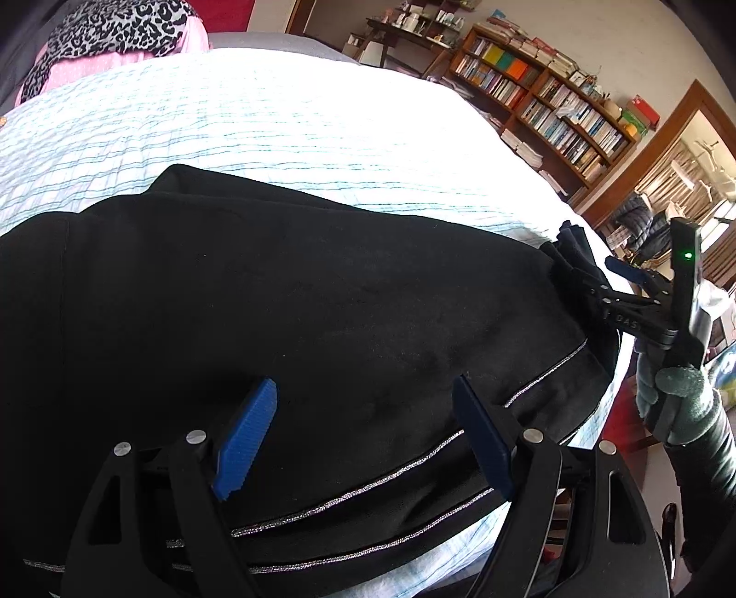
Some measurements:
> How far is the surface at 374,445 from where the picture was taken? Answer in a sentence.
In this image, the depth of the surface at 374,445 is roughly 12.6 centimeters.
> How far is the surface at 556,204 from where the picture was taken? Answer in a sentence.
In this image, the depth of the surface at 556,204 is roughly 50.7 centimeters.
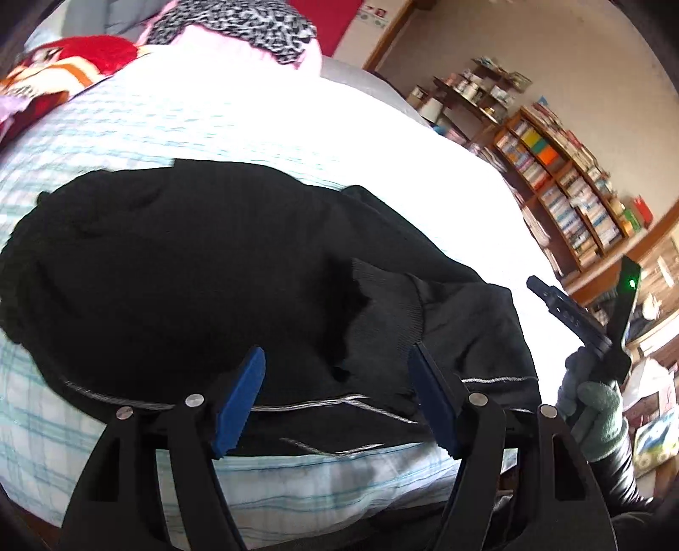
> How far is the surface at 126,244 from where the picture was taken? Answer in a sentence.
In this image, the depth of the surface at 126,244 is roughly 14.1 centimeters.
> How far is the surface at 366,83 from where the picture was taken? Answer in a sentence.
In this image, the depth of the surface at 366,83 is roughly 166.9 centimeters.
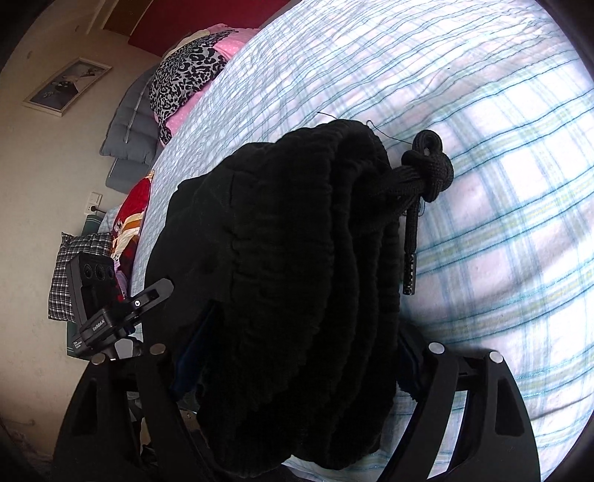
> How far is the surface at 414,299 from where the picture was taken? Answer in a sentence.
In this image, the depth of the surface at 414,299 is roughly 8.8 centimeters.
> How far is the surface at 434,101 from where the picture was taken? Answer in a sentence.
In this image, the depth of the surface at 434,101 is roughly 10.5 centimeters.
